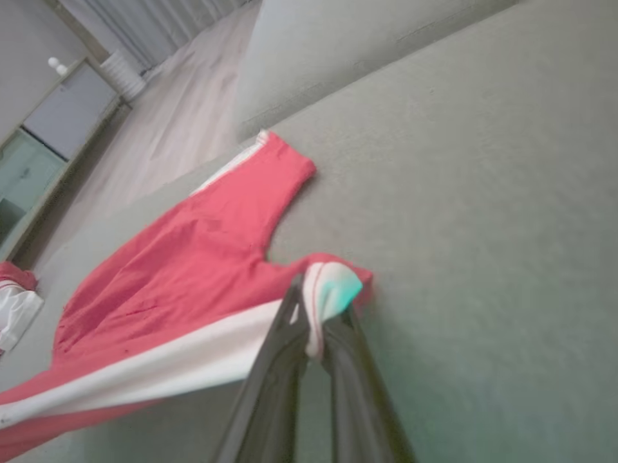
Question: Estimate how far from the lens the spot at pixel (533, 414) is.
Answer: 137 mm.

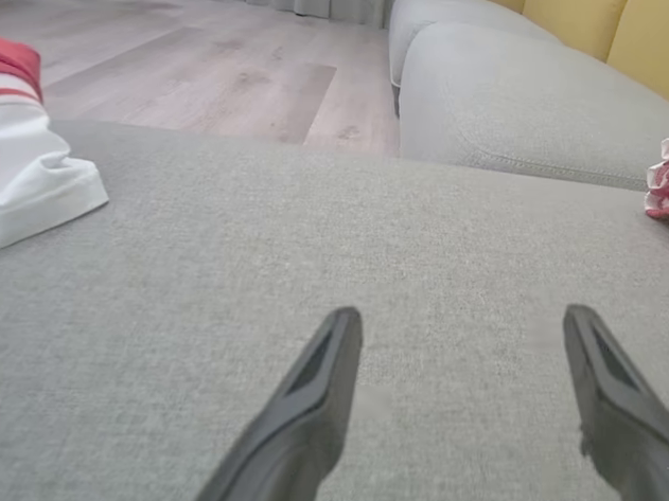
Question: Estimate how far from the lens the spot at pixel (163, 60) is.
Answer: 2091 mm.

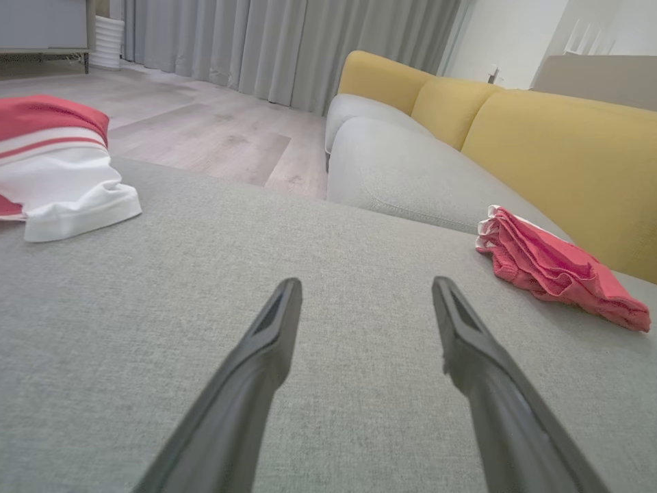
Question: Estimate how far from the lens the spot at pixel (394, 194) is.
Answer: 677 mm.

